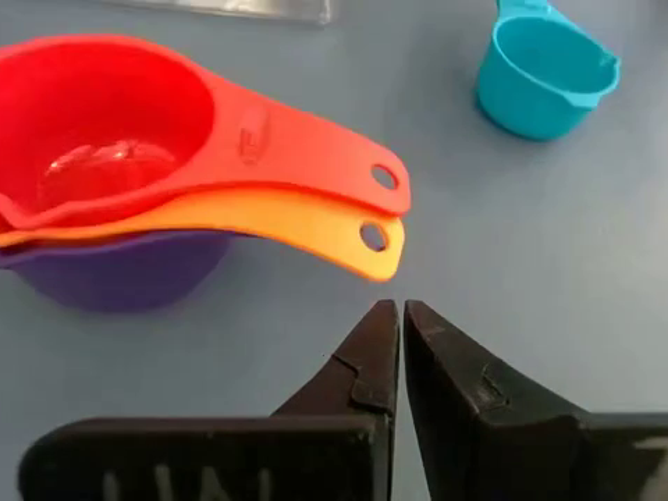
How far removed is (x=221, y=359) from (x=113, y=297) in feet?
0.13

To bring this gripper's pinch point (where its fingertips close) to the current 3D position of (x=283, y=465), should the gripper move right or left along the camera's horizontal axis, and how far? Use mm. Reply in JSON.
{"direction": "left", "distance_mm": 22}

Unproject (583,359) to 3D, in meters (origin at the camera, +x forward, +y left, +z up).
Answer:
(0.179, -0.103, -0.045)

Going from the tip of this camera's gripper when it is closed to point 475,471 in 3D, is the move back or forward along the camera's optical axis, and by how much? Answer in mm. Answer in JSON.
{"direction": "back", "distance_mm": 50}

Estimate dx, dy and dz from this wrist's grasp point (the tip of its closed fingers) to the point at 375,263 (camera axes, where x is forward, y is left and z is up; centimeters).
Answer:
(3.3, 0.5, 1.5)

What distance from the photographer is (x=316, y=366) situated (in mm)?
164

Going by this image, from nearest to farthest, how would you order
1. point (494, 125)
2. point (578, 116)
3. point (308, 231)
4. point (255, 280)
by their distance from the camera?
point (308, 231) → point (255, 280) → point (578, 116) → point (494, 125)

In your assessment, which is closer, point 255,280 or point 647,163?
point 255,280

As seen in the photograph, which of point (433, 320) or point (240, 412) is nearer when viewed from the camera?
point (433, 320)

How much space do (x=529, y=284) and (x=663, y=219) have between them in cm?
10.2

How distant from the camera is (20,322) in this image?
16.0cm

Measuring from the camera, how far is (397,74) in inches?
10.50

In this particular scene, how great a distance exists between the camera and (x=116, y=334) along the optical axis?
0.529ft

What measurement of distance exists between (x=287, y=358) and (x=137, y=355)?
0.05 metres

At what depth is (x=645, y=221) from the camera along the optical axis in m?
0.23

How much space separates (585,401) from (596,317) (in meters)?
0.04

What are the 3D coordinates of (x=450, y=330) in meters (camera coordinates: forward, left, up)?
(0.086, -0.022, -0.015)

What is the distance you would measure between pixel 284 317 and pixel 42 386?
80mm

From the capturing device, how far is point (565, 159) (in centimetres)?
24.6

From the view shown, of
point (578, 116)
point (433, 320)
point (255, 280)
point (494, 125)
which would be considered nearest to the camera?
point (433, 320)

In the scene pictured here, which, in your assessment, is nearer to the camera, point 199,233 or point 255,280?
point 199,233

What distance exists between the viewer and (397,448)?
152 millimetres

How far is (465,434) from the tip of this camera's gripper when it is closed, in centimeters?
4.8

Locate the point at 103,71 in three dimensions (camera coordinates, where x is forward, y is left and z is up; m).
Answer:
(0.158, 0.077, 0.060)

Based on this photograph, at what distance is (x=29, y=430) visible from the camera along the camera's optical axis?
14.2cm

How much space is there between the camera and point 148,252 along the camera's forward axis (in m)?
0.14

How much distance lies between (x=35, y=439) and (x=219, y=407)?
53 millimetres
